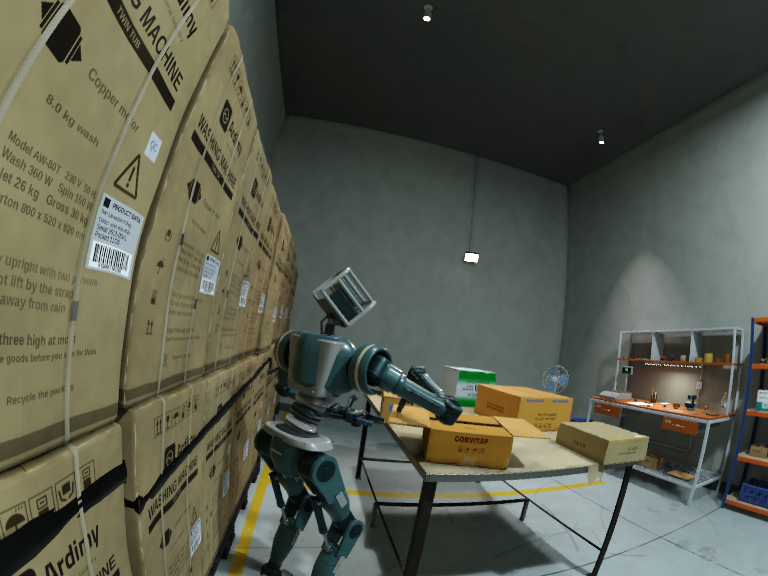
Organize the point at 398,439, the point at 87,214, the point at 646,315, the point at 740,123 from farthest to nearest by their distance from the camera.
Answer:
the point at 646,315 > the point at 740,123 > the point at 398,439 > the point at 87,214

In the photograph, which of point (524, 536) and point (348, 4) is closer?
point (524, 536)

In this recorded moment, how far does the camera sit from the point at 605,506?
2.34 metres

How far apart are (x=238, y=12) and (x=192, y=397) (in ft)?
9.90

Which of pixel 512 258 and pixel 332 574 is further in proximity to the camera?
pixel 512 258

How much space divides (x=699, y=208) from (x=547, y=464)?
13.192 feet

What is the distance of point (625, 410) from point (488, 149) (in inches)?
176.85

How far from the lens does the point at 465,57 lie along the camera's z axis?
3572 mm

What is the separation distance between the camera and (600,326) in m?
4.82

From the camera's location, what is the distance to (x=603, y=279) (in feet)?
16.13

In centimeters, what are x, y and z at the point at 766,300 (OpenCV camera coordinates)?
(386.5, 12.6, 212.9)

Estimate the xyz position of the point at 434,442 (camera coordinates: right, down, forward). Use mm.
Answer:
(202, 618, 1334)

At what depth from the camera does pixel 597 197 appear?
17.192 ft

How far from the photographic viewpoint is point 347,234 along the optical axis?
5.29m

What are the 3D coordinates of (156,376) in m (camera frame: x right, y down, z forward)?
(-0.518, 0.201, 0.685)

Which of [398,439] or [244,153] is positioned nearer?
[244,153]

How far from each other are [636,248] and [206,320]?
210.06 inches

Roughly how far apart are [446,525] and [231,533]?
1459mm

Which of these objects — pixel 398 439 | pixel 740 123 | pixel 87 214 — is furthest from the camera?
pixel 740 123

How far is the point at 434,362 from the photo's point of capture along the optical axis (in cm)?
530.8

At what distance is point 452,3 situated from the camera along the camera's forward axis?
2790mm

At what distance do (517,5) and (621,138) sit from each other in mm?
2830

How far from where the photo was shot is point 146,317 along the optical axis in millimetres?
622
